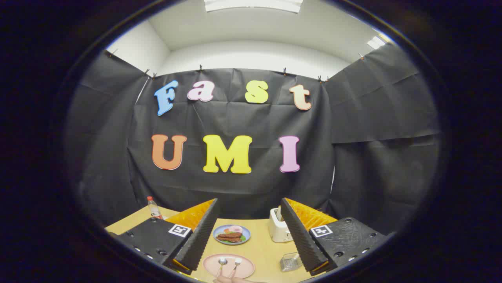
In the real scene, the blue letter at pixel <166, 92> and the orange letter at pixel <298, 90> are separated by 47.8 inches, point to point.
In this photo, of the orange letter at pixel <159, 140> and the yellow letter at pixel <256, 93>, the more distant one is the yellow letter.
